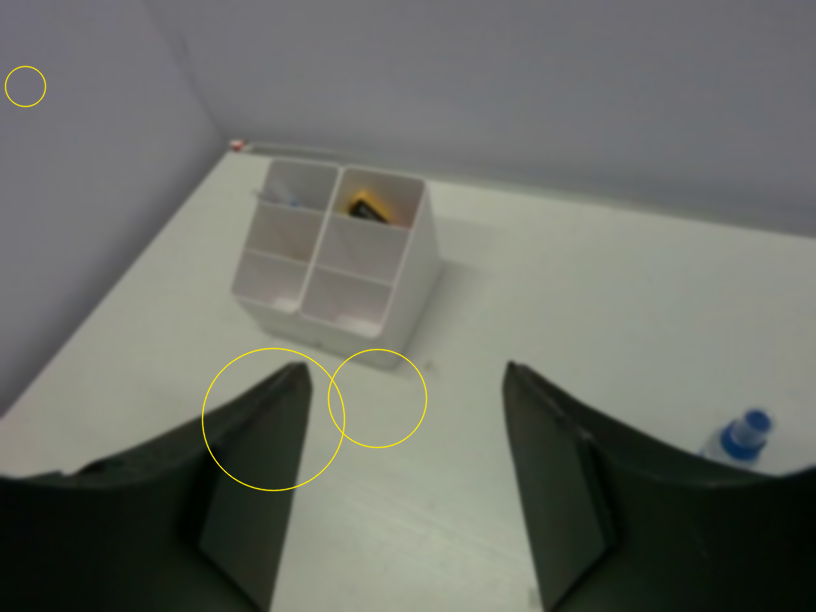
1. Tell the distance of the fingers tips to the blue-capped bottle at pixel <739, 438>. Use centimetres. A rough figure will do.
28 centimetres.
